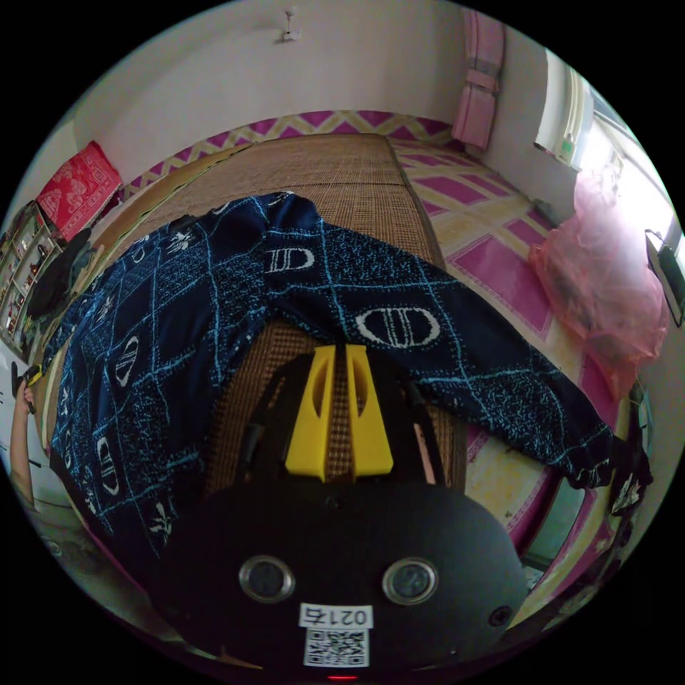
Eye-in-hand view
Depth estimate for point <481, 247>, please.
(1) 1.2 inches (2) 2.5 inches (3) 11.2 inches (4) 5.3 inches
3
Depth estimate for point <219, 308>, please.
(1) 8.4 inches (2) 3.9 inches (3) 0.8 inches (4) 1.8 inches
1
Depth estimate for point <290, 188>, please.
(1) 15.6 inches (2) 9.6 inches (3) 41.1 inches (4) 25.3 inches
1
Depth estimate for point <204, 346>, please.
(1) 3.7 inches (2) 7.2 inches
2
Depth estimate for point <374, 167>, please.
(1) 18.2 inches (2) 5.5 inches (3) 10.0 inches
1
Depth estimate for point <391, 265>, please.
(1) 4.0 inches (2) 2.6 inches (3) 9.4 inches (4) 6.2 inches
3
